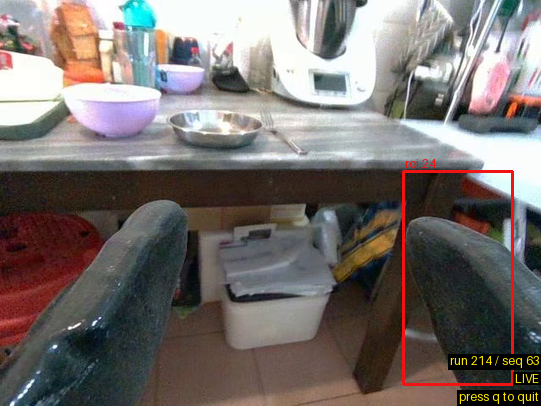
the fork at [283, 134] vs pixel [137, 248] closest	pixel [137, 248]
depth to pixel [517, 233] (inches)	31.9
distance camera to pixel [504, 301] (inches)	2.5
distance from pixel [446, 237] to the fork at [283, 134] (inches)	21.9
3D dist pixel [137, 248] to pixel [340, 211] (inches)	48.3
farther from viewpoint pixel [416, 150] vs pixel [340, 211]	pixel [340, 211]
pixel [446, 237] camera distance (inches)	3.3
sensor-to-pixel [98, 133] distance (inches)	21.0
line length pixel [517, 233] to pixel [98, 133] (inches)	36.2
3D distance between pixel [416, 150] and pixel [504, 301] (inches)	24.1
